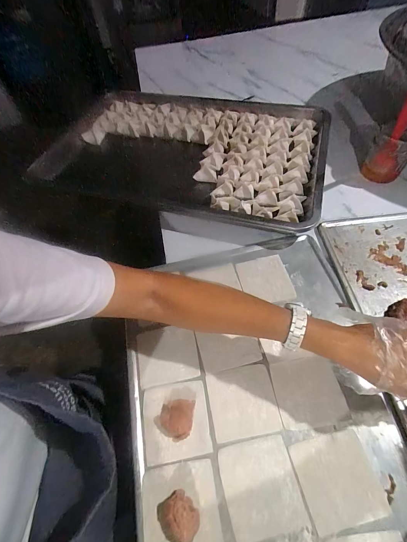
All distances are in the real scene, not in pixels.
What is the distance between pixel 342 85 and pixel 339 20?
0.267 meters

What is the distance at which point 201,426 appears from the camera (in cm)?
32.3

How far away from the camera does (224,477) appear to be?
0.291 meters

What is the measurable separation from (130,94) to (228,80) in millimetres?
369

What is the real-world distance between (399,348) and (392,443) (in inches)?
5.25

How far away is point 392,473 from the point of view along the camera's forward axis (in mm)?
285

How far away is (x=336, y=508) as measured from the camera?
274 mm

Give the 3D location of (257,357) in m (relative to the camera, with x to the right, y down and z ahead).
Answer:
(0.074, 0.118, 0.362)

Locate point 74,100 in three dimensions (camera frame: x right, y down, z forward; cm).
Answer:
(-31.8, -42.0, 65.2)

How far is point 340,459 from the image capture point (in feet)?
0.963

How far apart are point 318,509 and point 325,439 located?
0.065 meters

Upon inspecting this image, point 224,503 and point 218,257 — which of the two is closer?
point 224,503

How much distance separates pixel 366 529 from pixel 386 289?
0.938ft

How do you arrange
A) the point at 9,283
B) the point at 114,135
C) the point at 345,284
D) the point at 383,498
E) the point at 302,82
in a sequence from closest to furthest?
the point at 9,283 → the point at 383,498 → the point at 345,284 → the point at 114,135 → the point at 302,82

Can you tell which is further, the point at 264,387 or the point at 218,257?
the point at 218,257

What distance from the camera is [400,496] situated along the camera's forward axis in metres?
0.275

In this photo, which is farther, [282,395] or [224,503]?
[282,395]

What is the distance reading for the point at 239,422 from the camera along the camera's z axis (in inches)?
12.63

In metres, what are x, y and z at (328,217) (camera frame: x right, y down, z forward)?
(0.226, -0.097, 0.476)

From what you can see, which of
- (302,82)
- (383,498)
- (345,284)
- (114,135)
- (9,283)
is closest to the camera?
(9,283)

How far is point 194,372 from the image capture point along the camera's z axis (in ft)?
1.168

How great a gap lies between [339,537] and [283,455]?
0.262ft

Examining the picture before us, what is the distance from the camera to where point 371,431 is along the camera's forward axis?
11.95 inches
